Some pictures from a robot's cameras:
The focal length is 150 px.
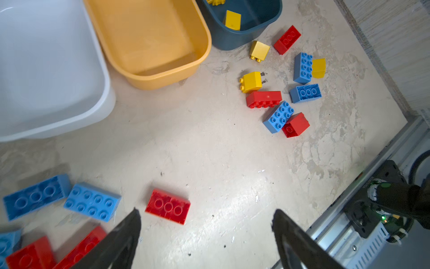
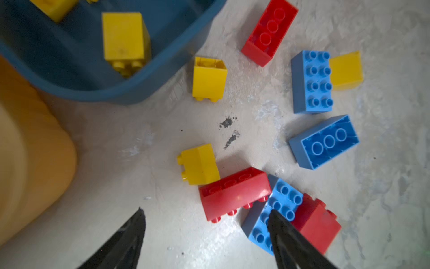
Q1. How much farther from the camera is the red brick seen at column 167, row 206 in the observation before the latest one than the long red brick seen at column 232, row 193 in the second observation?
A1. 104 millimetres

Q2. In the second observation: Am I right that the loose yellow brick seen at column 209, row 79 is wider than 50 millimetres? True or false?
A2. false

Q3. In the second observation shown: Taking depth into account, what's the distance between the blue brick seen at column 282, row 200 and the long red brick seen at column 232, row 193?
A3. around 59 millimetres

